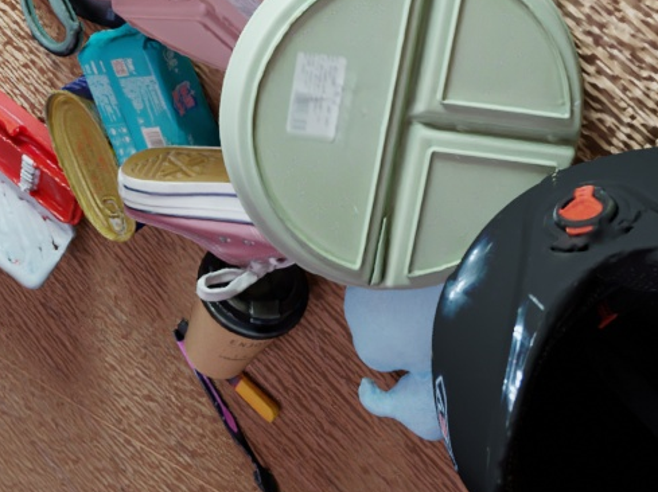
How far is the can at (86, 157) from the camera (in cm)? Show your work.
Opposite edges: (58, 90), (121, 242)
True size across the view ~ 14.5 cm
Size in pixels = sqrt((121 - 58)**2 + (242 - 90)**2) = 165 px
Focal length ~ 1230 px
Depth = focal length * true size / size in pixels = 1230 * 14.5 / 165 = 108.1 cm
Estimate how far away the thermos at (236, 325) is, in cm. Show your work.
Opposite edges: (178, 326), (296, 325)
True size across the view ~ 9.8 cm
Size in pixels = sqrt((296 - 178)**2 + (326 - 325)**2) = 118 px
Depth = focal length * true size / size in pixels = 1230 * 9.8 / 118 = 102.2 cm
